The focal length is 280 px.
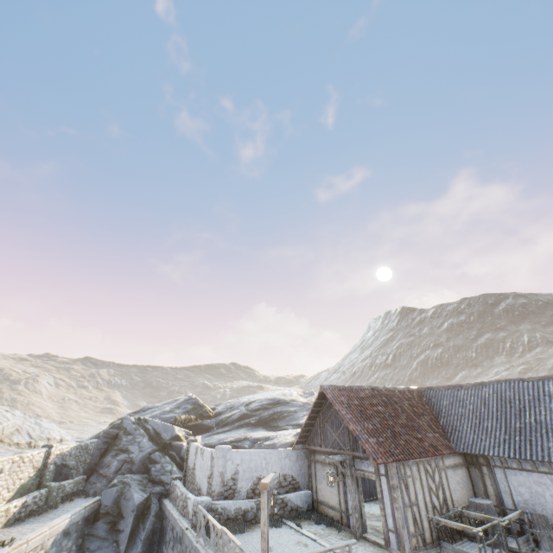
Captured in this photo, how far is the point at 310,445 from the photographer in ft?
49.7

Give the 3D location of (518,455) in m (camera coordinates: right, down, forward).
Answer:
(9.81, 7.25, 11.19)

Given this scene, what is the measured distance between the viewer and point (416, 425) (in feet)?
45.9

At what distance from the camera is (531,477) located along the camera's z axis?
448 inches

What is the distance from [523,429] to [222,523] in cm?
1403

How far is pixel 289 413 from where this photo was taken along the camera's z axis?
29.0m

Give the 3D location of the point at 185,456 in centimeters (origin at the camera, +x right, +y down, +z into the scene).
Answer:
(-623, 1232, 1891)

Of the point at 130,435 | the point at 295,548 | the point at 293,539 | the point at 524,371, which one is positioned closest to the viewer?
the point at 295,548

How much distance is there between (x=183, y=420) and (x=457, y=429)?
77.9ft

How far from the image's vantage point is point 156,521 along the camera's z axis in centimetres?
1672

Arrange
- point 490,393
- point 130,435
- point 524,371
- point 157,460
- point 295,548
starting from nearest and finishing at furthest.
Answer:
1. point 295,548
2. point 490,393
3. point 157,460
4. point 130,435
5. point 524,371

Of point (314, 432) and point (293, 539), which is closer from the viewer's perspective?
point (293, 539)

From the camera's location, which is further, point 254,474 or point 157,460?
point 157,460

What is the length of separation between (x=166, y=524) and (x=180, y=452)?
5071 millimetres

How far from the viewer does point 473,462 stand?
520 inches

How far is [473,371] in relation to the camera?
78125mm

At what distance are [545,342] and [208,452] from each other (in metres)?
95.2

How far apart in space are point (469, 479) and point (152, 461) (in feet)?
63.6

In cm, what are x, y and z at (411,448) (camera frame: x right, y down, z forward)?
(593, 756, 1212)

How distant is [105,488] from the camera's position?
17891 millimetres

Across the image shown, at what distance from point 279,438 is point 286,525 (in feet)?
23.8

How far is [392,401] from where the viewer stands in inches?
606

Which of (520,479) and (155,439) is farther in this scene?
(155,439)
